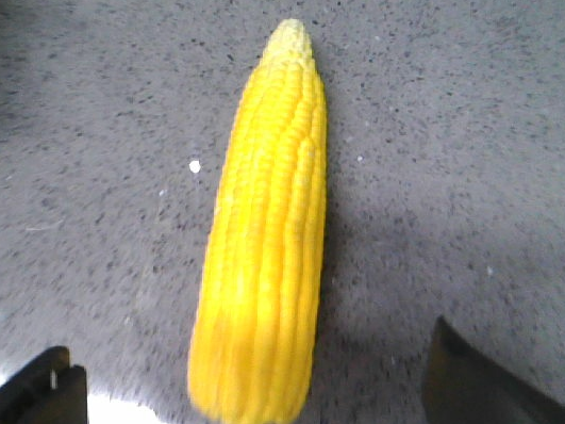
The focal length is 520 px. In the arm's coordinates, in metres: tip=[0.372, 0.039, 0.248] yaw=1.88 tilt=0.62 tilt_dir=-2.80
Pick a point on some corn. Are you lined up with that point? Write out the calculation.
Corn: at (251, 349)
Where the gripper would land, going straight down: (260, 379)
Gap right in the image ≈ -0.004 m
Gap up in the image ≈ 0.012 m
Image right, in the arm's axes = (cos(yaw), sin(yaw)) = (cos(1.88), sin(1.88)) = (-0.304, 0.953)
Image up, in the arm's axes = (-sin(yaw), cos(yaw)) = (-0.953, -0.304)
Move = gap right · image right + gap up · image up = -0.004 · (-0.304, 0.953) + 0.012 · (-0.953, -0.304) = (-0.010, -0.007) m
Target = tip + move = (0.372, 0.039) + (-0.010, -0.007) = (0.362, 0.032) m
Distance to move = √((-0.010)² + (-0.007)²) = 0.012 m
Lined up (within 0.02 m)? 0.012 < 0.02, so yes
